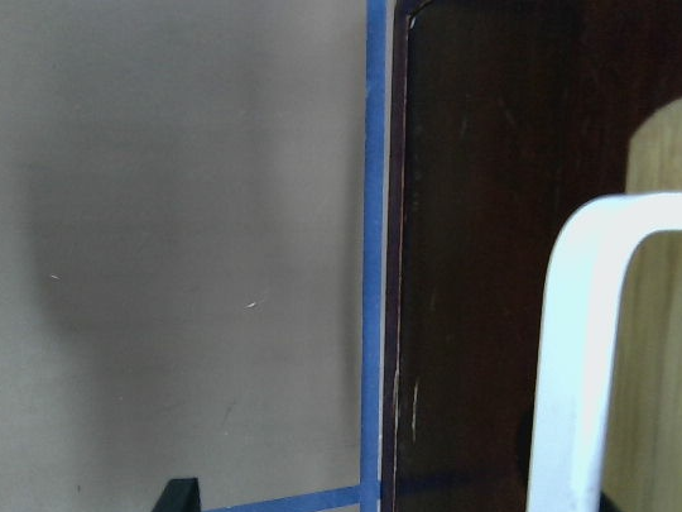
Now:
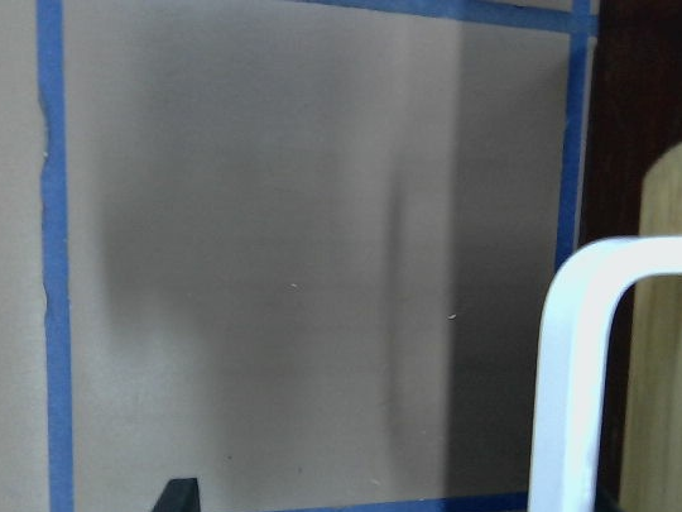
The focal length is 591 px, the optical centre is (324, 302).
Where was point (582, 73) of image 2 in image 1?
[383, 35]
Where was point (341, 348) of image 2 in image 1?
[123, 346]
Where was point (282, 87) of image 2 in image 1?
[22, 44]
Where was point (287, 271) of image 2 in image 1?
[47, 261]
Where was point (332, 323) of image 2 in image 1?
[109, 318]
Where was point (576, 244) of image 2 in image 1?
[387, 221]
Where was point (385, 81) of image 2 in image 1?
[154, 39]
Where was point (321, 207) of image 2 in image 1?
[84, 186]
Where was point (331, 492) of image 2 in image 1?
[124, 508]
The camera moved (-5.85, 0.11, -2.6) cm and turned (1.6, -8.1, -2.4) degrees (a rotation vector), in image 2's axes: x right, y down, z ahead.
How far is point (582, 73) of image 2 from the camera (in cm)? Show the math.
Same point in image 1: (383, 35)
Lens distortion: small
Corrected for the turn = (383, 35) rotated by (-1.6, 8.1, 2.4) degrees = (479, 53)
Parallax in x = 479 - 582 = -103 px
Pixels from centre = 479 - 324 = 155 px
Depth = (focal length * move right - pixels from centre * move ahead) / parallax = (591 * (-5.85) - 155 * (-2.6)) / (-103) = (-3457.35 - (-403)) / (-103) = -3054.35 / (-103) = 29.7 cm
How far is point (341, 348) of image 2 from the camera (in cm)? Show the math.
Same point in image 1: (123, 346)
Lens distortion: small
Corrected for the turn = (123, 346) rotated by (-1.6, 8.1, 2.4) degrees = (210, 354)
Parallax in x = 210 - 341 = -131 px
Pixels from centre = 210 - 324 = -114 px
Depth = (focal length * move right - pixels from centre * move ahead) / parallax = (591 * (-5.85) - (-114) * (-2.6)) / (-131) = (-3457.35 - 296.4) / (-131) = -3753.75 / (-131) = 28.7 cm
